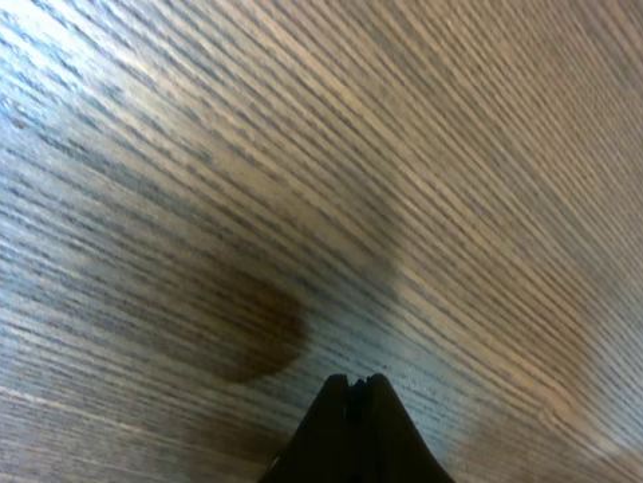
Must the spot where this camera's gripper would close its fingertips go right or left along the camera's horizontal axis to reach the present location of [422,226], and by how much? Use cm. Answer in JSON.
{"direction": "right", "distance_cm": 1.8}

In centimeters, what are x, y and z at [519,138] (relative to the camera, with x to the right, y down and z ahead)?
(5.4, -2.8, 11.5)

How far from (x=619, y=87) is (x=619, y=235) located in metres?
0.048

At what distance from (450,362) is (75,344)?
9.3cm

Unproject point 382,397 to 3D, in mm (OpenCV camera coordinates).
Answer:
(11, 28, 78)

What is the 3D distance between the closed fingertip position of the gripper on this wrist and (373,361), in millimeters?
20

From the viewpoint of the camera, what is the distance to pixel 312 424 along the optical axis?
0.229ft

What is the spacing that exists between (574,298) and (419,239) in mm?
66

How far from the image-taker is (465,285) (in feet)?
0.392

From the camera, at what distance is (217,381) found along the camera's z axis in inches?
3.98

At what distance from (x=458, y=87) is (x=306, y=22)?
41 mm

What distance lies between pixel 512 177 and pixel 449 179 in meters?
0.021

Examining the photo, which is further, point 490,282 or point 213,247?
point 490,282

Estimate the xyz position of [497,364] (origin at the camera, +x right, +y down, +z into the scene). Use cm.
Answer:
(5.5, 3.8, 13.0)

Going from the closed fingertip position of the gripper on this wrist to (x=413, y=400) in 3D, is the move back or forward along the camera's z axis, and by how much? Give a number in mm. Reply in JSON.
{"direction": "forward", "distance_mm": 27}

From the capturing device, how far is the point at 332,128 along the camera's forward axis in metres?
0.098

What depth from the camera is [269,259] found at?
0.325 ft

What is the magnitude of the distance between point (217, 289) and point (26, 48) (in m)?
0.054

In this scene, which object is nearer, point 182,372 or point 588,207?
point 182,372

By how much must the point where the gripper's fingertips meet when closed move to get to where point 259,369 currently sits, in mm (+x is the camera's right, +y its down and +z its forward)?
(-23, -4, 9)

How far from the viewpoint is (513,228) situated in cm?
12.1

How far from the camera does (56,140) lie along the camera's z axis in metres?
0.082

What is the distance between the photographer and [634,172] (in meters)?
0.133

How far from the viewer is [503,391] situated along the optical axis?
133 millimetres
